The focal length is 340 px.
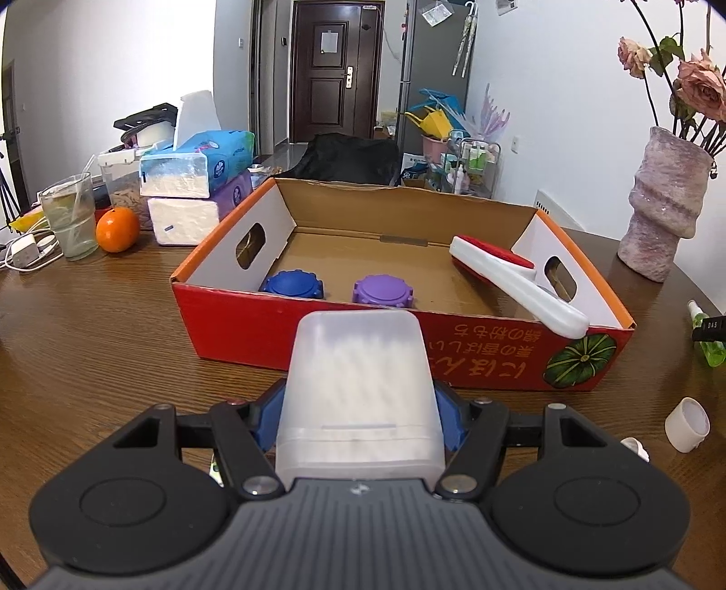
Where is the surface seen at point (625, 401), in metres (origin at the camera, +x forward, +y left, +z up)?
(0.220, -0.230, -0.086)

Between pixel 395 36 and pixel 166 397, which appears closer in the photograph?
pixel 166 397

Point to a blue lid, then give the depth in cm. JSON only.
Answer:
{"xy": [293, 284], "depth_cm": 29.2}

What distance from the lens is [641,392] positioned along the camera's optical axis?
22.8cm

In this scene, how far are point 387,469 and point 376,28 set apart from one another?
15.715ft

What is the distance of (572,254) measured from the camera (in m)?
0.284

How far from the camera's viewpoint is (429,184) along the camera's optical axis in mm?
2220

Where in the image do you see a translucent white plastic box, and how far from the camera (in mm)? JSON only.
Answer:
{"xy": [359, 386], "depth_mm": 108}

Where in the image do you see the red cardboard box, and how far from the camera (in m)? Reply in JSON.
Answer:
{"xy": [469, 356], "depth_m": 0.209}

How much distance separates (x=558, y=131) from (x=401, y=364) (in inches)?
57.74

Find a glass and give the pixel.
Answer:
(73,218)

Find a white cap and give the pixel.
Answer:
(688, 425)

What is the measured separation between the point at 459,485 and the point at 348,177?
164.1cm

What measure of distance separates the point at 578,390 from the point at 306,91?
4.724 m

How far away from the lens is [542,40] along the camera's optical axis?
106.9 cm

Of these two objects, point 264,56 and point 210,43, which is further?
point 264,56

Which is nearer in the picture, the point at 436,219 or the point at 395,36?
the point at 436,219

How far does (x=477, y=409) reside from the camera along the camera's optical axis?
97 millimetres

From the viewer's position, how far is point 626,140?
2.295 feet

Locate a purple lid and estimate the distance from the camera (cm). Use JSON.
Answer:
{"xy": [381, 291], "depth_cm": 29.1}

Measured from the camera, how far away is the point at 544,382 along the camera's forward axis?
0.733 ft

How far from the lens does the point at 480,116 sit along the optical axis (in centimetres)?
204.5

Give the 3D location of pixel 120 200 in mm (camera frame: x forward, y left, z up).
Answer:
(385, 348, 148)
